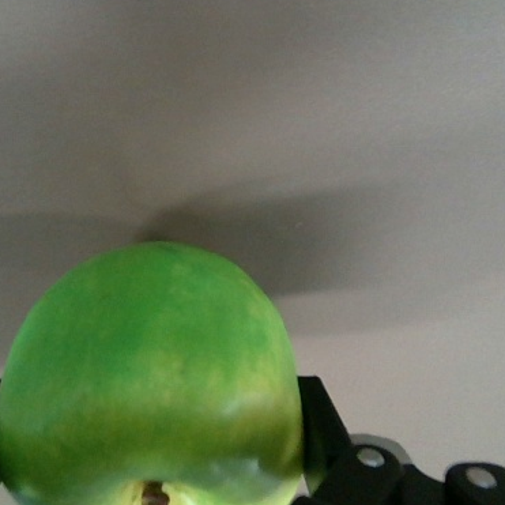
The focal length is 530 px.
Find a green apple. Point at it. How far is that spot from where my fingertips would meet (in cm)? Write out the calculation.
Where the fingertips would meet: at (155, 391), depth ≈ 16.4 cm
Green apple: at (149, 404), depth ≈ 11.0 cm
Ahead = object depth - fingertip depth = 11.0 - 16.4 = -5.4 cm
Right of the fingertips ≈ 0.2 cm
Down from the fingertips ≈ -1.7 cm
Total distance = √(ahead² + right² + down²) = √((-5.4)² + 0.2² + (-1.7)²) = 5.7 cm
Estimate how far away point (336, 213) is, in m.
0.17
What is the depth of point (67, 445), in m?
0.11
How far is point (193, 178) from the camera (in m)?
0.16
